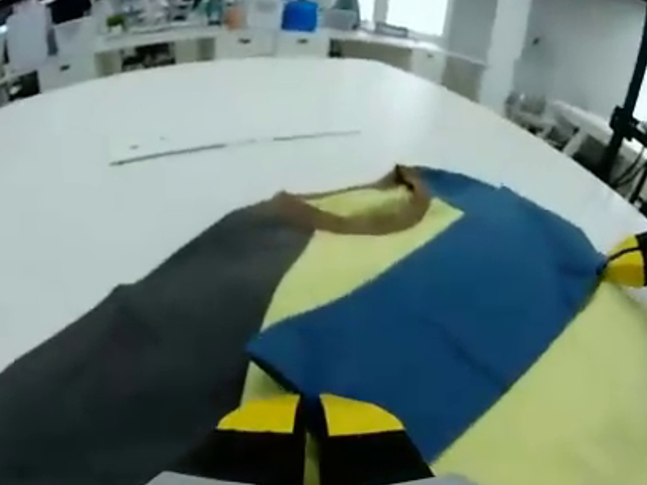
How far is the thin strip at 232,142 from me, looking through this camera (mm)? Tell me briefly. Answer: The camera is separated from the thin strip at 232,142 by 343 millimeters.
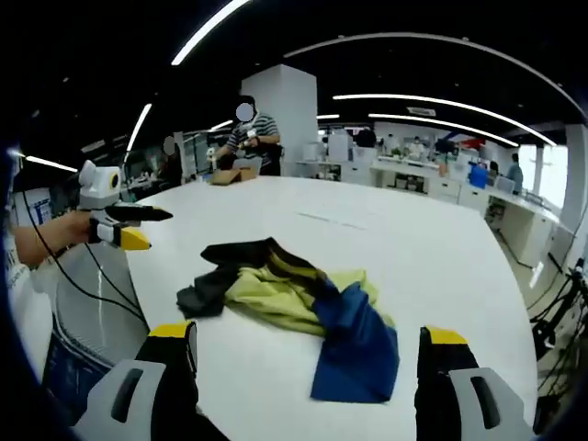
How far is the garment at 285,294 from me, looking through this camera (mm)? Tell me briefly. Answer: The camera is separated from the garment at 285,294 by 296 millimeters.
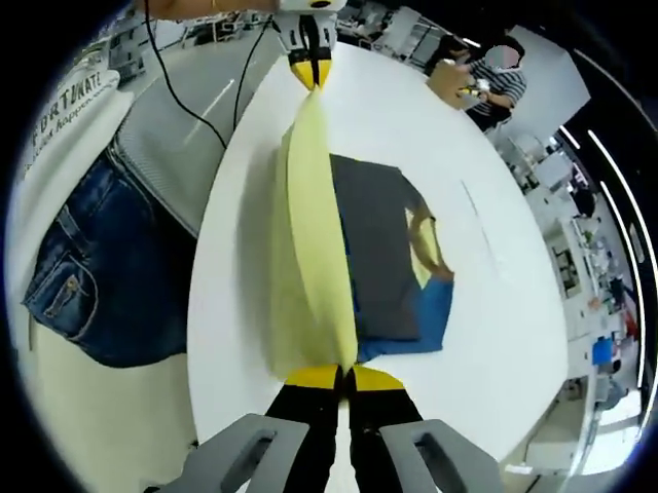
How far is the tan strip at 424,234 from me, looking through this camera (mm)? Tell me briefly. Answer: The camera is separated from the tan strip at 424,234 by 349 millimeters.
